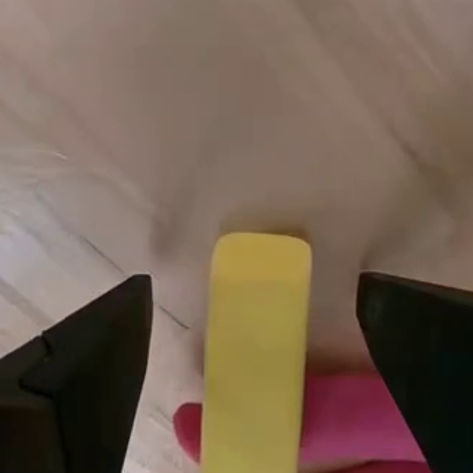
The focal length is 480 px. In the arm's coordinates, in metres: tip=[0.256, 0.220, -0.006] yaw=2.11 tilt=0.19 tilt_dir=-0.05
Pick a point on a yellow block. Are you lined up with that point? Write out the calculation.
Yellow block: pixel (257, 349)
Spot straight below the gripper: (262, 295)
Offset right in the picture: about -0.001 m
Offset up in the picture: about -0.003 m
Picture right, in the arm's axes = (cos(yaw), sin(yaw)) = (cos(2.11), sin(2.11)) = (-0.513, 0.858)
Picture up, in the arm's axes = (-sin(yaw), cos(yaw)) = (-0.858, -0.513)
Move = offset right * picture right + offset up * picture up = -0.001 * (-0.513, 0.858) + (-0.003) * (-0.858, -0.513) = (0.003, 0.001) m
New position = tip + move = (0.256, 0.220) + (0.003, 0.001) = (0.259, 0.221) m
Distance to move = sqrt(0.003^2 + 0.001^2) = 0.003 m
Lined up (within 0.02 m)? 0.003 < 0.02, so yes
